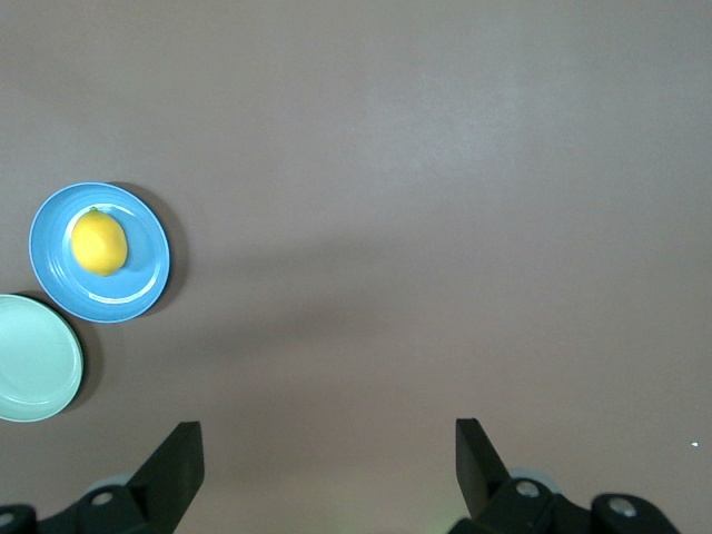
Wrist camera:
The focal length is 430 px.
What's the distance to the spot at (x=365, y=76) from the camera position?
Approximately 0.554 m.
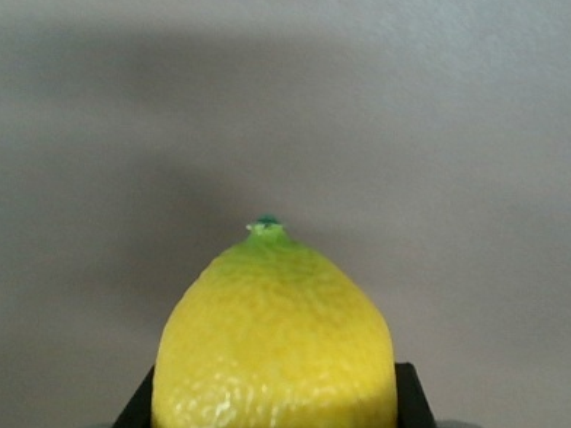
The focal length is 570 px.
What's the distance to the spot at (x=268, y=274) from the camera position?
Approximately 0.128 m.
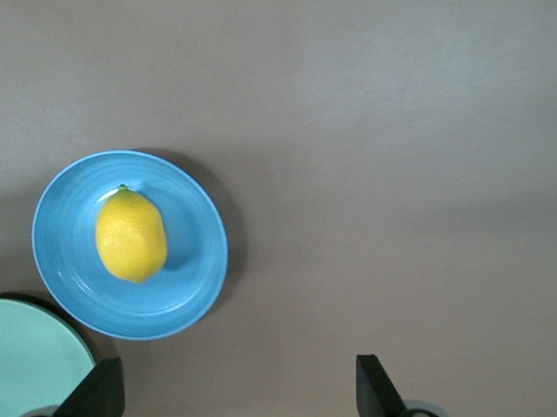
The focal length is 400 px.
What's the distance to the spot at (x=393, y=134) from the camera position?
Approximately 0.378 m.
